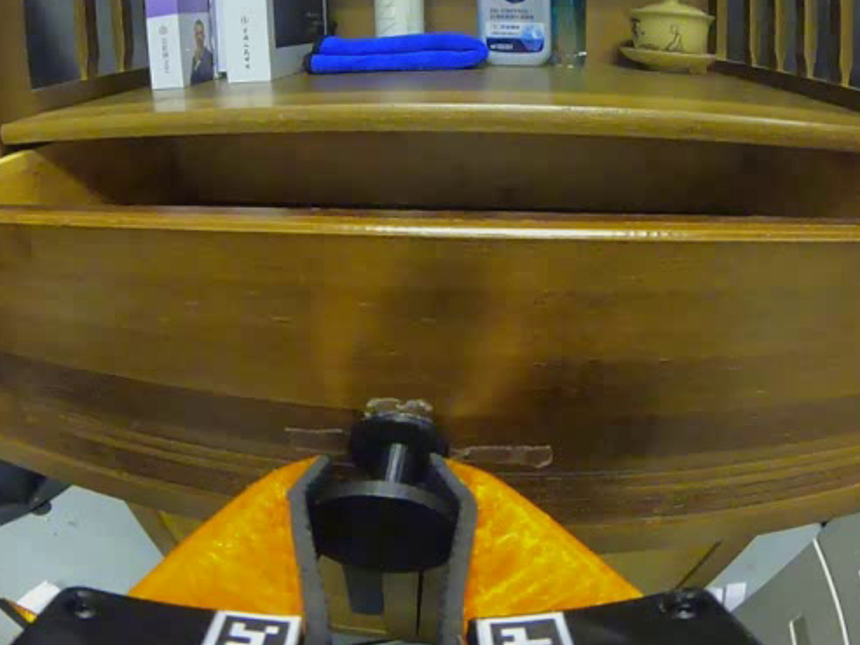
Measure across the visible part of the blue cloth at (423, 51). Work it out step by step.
Physical size: about 13.2 cm
Edge pixels: (310, 56), (485, 49)
Apparent size = sqrt((485 - 310)^2 + (56 - 49)^2) = 175 px
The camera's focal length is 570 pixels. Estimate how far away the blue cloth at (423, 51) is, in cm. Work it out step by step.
Distance from the camera = focal length * physical size / apparent size = 570 * 13.2 / 175 = 43.0 cm
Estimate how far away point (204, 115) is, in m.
0.268
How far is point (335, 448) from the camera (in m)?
0.153
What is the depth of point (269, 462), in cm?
15.9
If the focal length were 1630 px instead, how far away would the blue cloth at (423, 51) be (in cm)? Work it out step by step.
Distance from the camera = focal length * physical size / apparent size = 1630 * 13.2 / 175 = 122.9 cm
